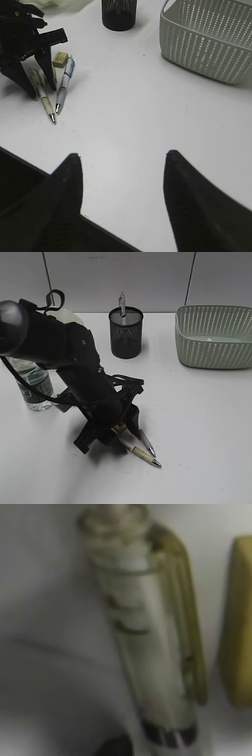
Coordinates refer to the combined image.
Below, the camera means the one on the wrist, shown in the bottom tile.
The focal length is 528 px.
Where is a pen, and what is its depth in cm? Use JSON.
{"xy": [155, 706], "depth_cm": 9.9}
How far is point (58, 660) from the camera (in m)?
0.099
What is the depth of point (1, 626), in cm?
9.1
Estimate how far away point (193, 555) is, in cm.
8.9
